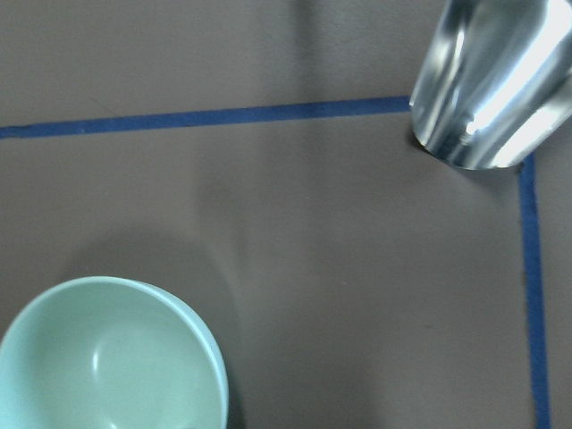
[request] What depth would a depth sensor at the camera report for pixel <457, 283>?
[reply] 25.6 centimetres.
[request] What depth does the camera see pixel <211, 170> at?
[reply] 27.6 centimetres.
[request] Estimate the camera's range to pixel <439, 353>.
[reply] 25.7 centimetres.
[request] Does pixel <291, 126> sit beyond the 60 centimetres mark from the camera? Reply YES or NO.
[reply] NO.
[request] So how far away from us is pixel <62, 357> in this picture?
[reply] 27.1 centimetres.
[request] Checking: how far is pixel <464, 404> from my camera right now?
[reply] 25.5 centimetres.
